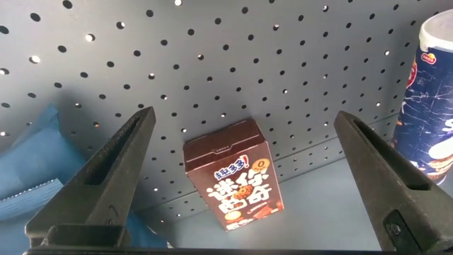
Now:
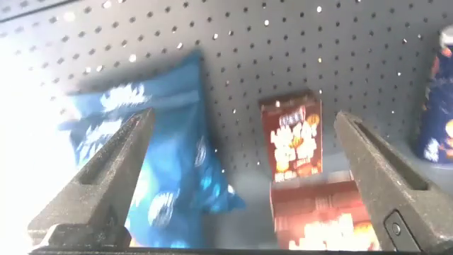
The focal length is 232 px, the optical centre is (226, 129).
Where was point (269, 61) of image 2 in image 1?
[186, 94]
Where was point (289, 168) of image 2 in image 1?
[242, 216]
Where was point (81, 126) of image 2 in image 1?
out of view
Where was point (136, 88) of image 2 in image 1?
out of view
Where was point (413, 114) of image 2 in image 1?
[385, 124]
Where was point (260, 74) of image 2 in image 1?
[179, 111]
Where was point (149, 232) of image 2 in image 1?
out of view
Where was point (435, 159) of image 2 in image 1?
hidden
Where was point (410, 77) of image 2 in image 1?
[380, 85]
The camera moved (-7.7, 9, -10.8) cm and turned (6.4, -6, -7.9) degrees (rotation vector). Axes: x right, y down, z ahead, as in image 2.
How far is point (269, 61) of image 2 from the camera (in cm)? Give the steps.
In image 1: (186, 94)
Lens distortion: small
Without the rotation = (186, 94) rotated by (-6.4, 6, 7.9) degrees = (214, 117)
Shift in y = 117 − 61 = 56 px
Pixels from centre = 117 − 129 = -12 px
Depth = (focal length × move down − pixels from centre × move ahead) ÷ shift = (232 × 9 − (-12) × (-10.8)) ÷ 56 = (2088 − 129.6) ÷ 56 = 1958.4 ÷ 56 = 35.0 cm
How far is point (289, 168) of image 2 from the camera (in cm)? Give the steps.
In image 1: (242, 216)
Lens distortion: small
Without the rotation = (242, 216) rotated by (-6.4, 6, 7.9) degrees = (253, 251)
Shift in y = 251 − 168 = 83 px
Pixels from centre = 251 − 129 = 122 px
Depth = (focal length × move down − pixels from centre × move ahead) ÷ shift = (232 × 9 − 122 × (-10.8)) ÷ 83 = (2088 − (-1317.6)) ÷ 83 = 3405.6 ÷ 83 = 41.0 cm
